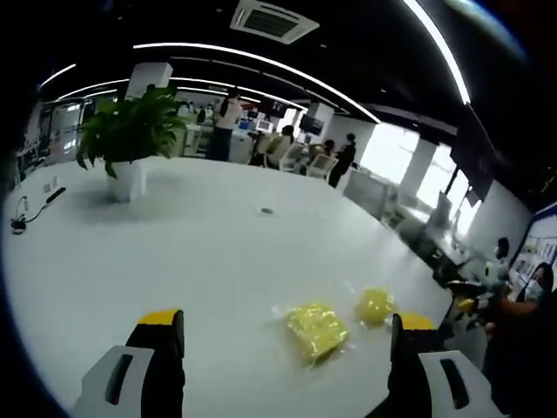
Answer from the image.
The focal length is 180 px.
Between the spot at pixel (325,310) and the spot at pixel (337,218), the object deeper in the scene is the spot at pixel (337,218).
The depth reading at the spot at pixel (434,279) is 59 centimeters.
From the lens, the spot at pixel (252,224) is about 50 centimeters away.
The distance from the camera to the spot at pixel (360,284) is 43 centimeters.
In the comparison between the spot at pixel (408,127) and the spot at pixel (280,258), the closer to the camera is the spot at pixel (280,258).
